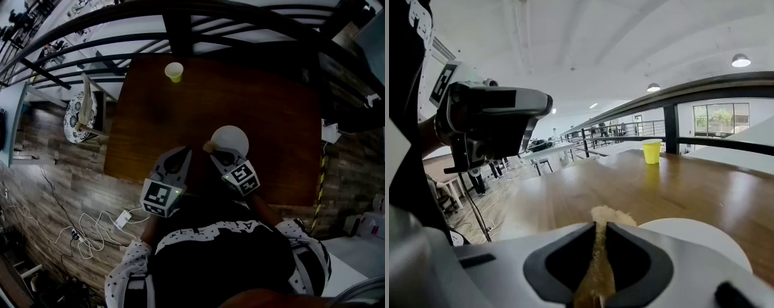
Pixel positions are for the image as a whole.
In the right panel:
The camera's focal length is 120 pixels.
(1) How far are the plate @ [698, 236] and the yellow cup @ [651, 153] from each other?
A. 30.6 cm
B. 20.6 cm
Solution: A. 30.6 cm
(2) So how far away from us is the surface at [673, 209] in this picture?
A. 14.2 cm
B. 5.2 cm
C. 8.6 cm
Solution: A. 14.2 cm
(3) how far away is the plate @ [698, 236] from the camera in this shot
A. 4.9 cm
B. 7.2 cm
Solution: B. 7.2 cm
